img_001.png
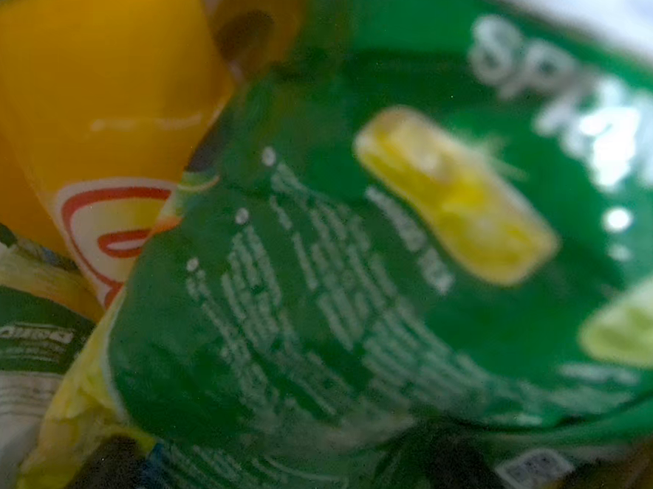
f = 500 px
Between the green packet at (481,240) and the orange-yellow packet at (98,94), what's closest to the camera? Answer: green packet
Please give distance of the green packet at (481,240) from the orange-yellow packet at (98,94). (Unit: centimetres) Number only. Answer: 5.5
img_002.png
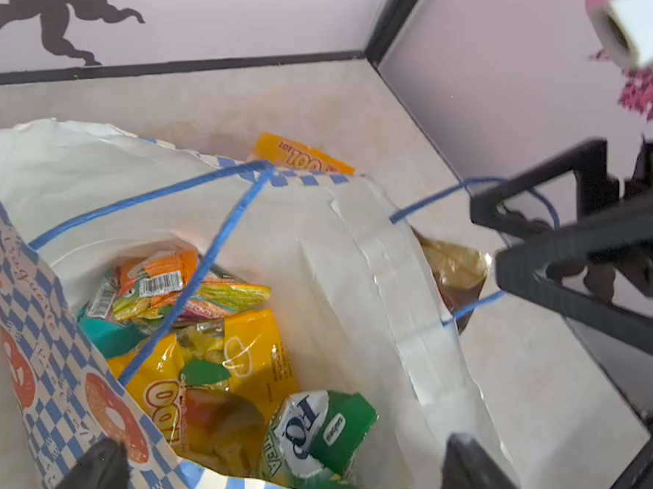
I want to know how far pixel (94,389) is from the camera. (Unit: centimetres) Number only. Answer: 22.5
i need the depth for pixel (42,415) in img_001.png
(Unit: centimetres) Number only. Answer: 10.1
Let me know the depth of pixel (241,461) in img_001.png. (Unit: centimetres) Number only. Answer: 8.4
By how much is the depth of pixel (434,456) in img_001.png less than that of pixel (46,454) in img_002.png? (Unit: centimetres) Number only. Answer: 21.4
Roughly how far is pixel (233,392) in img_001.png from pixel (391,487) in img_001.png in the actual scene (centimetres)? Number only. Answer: 4.1
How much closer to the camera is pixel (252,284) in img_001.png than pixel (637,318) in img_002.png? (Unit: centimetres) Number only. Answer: 14.6
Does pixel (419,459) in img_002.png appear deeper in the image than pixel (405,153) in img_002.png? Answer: No
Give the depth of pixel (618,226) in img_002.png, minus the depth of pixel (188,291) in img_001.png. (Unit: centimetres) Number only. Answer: 13.1
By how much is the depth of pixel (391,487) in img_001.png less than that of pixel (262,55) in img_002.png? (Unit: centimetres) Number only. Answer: 75.2
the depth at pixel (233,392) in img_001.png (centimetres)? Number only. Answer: 6.7
